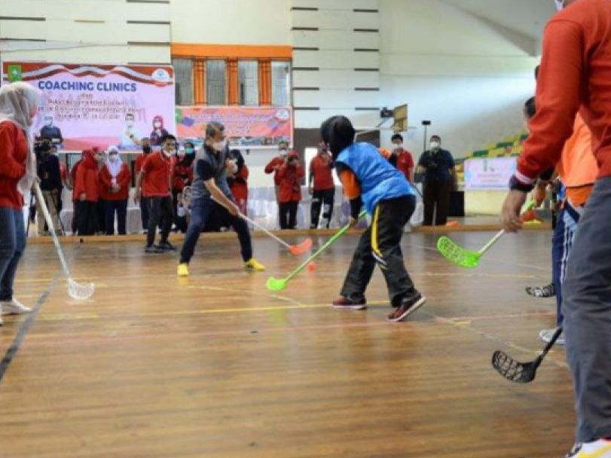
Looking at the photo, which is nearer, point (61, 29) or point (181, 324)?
point (181, 324)

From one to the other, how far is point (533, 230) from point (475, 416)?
12798mm

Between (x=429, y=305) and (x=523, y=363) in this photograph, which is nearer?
(x=523, y=363)

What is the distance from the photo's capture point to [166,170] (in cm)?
1112

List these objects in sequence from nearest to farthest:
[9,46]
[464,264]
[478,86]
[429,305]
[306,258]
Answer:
1. [464,264]
2. [429,305]
3. [306,258]
4. [9,46]
5. [478,86]

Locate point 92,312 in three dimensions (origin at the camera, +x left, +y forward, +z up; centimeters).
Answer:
(156, 559, -61)

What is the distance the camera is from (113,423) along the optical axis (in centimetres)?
286

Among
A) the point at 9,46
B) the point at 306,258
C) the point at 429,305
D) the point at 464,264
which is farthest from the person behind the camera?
the point at 9,46

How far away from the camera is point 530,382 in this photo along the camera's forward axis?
11.1ft

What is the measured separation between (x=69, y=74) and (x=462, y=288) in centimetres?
1625

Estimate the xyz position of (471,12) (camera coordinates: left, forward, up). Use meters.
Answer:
(-5.12, 23.48, 6.70)

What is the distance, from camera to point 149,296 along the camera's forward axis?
6466 mm

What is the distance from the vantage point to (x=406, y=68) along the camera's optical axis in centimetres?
2324

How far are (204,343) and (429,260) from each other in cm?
538

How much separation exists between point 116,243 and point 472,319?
9829 millimetres

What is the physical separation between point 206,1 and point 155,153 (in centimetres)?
1191

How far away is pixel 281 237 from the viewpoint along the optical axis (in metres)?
14.8

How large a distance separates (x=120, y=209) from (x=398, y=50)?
1157 cm

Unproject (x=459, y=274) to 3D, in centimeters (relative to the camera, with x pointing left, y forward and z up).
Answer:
(-154, 764, -45)

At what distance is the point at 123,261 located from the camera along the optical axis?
9.90 meters

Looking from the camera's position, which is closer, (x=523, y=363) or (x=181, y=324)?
(x=523, y=363)

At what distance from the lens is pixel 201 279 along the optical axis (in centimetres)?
766

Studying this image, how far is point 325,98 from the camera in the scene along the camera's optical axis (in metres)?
22.3
